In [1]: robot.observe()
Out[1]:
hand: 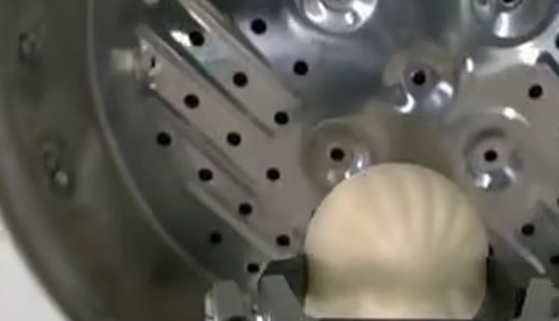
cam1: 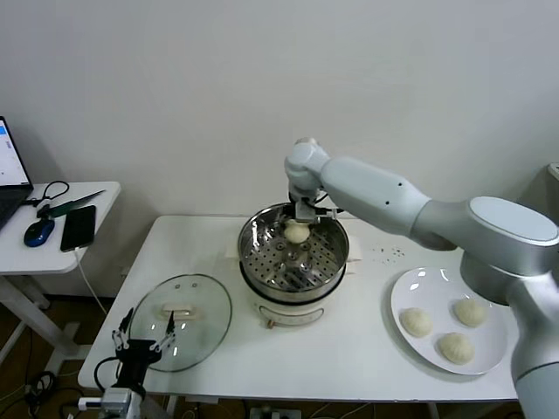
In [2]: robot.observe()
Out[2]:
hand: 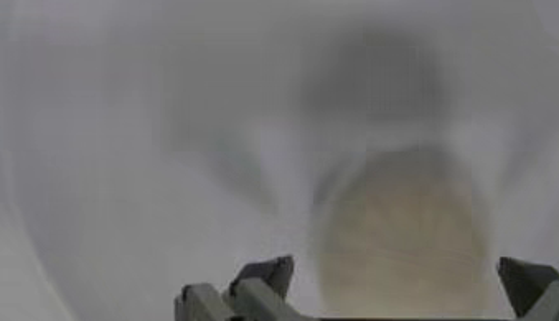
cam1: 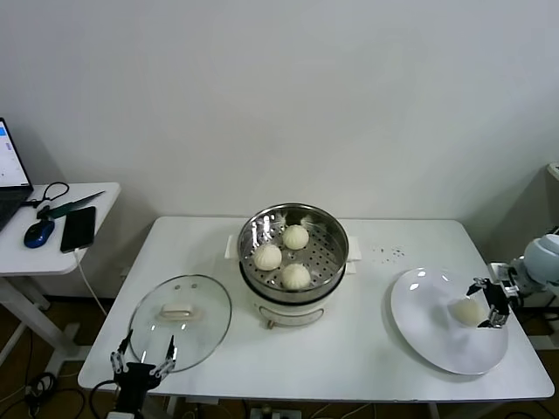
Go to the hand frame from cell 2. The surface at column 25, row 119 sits 26.2 cm from the camera.
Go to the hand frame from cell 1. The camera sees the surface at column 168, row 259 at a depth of 26.8 cm.
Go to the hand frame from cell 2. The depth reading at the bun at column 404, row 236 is 27.0 cm.
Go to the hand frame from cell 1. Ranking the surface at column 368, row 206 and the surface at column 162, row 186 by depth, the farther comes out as the surface at column 162, row 186.
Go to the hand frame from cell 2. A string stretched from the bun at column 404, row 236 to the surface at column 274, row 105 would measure 9.1 cm.
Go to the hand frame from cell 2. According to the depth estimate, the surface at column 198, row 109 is 26.9 cm from the camera.
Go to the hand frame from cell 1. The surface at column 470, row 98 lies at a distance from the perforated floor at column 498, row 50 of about 2.4 cm.
